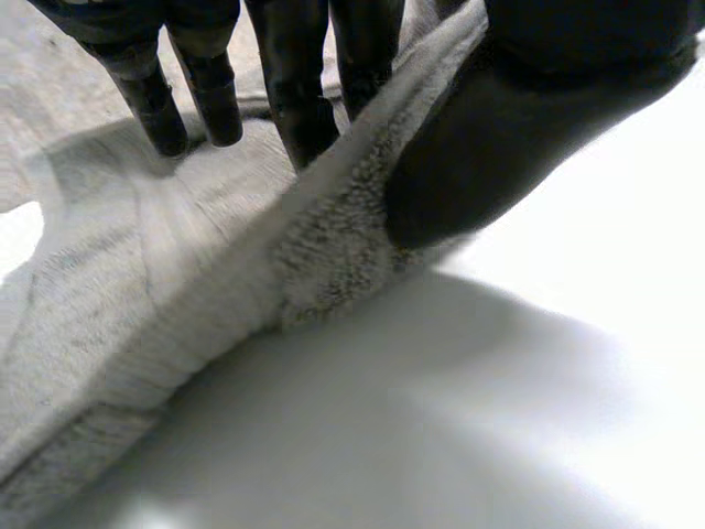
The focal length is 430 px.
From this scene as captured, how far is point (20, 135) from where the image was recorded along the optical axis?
0.51 m

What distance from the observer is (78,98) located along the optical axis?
1.778 ft

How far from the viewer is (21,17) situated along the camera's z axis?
492 millimetres

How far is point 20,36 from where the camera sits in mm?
494

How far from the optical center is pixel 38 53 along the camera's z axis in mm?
507

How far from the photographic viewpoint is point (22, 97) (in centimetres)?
50.5

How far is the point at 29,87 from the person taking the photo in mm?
507

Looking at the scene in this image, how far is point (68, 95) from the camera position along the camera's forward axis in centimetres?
53.5

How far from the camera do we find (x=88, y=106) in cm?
55.1

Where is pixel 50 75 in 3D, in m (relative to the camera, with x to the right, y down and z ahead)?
(-0.367, -0.233, 0.518)

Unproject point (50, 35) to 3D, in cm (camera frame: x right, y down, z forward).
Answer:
(-36.2, -27.8, 51.2)
